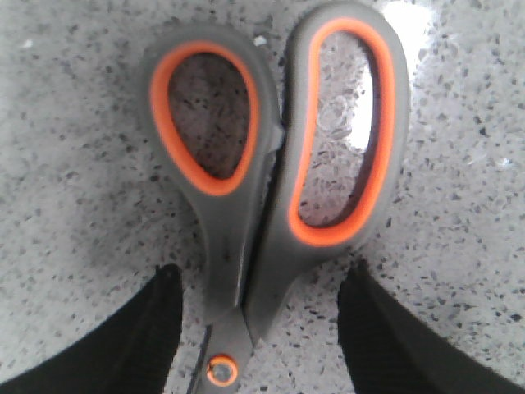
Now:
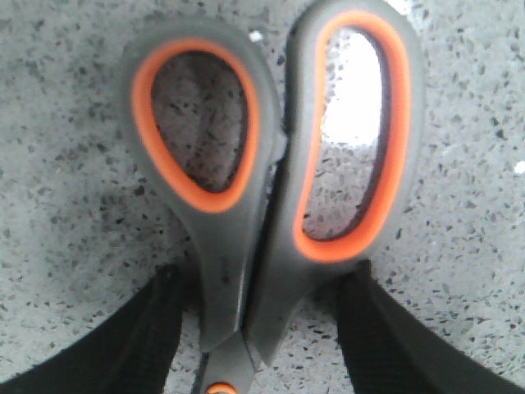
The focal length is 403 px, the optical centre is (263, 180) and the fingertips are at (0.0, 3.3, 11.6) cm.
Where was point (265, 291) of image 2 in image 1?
[262, 270]
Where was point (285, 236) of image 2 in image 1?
[280, 221]
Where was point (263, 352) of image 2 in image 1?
[261, 328]
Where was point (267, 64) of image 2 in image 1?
[268, 64]
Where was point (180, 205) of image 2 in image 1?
[189, 189]
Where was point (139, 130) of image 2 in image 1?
[155, 121]
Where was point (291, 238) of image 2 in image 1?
[286, 223]
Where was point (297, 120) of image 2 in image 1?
[293, 114]
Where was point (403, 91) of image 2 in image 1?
[389, 90]
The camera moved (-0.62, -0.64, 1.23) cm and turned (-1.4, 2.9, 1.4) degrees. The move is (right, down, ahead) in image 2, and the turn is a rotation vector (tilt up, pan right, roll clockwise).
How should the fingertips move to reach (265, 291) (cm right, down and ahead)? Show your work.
Match in image 1: (262, 270)
Lens distortion: small
With the camera's turn undone = (262, 270) rotated by (1.4, -2.9, -1.4) degrees = (244, 260)
Disparity in y = 260 - 291 = -31 px
Pixels from centre = 260 - 180 = 80 px
Depth = (focal length * move down - pixels from centre * move ahead) / disparity = (403 * (-0.64) - 80 * 1.23) / (-31) = (-257.92 - 98.4) / (-31) = -356.32 / (-31) = 11.5 cm
Right of the camera = (x - centre x) * depth / focal length = (265 - 263) * 11.5 / 403 = 0.1 cm
Down from the camera = (y - centre y) * depth / focal length = (291 - 180) * 11.5 / 403 = 3.2 cm
Offset = (right, down, depth) - fingertips = (0.1, 3.2, 11.5) - (0.0, 3.3, 11.6) = (0.1, -0.1, -0.1) cm
Between the fingers? yes
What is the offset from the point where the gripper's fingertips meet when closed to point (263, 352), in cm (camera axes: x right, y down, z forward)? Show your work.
Match in image 1: (261, 328)
Lens distortion: small
With the camera's turn undone = (261, 328) rotated by (1.4, -2.9, -1.4) degrees = (244, 317)
Disparity in y = 317 - 352 = -35 px
Pixels from centre = 317 - 180 = 137 px
Depth = (focal length * move down - pixels from centre * move ahead) / disparity = (403 * (-0.64) - 137 * 1.23) / (-35) = (-257.92 - 168.51) / (-35) = -426.43 / (-35) = 12.2 cm
Right of the camera = (x - centre x) * depth / focal length = (263 - 263) * 12.2 / 403 = 0.0 cm
Down from the camera = (y - centre y) * depth / focal length = (352 - 180) * 12.2 / 403 = 5.2 cm
Offset = (right, down, depth) - fingertips = (0.0, 5.2, 12.2) - (0.0, 3.3, 11.6) = (0.0, 1.9, 0.6) cm
Between the fingers? no
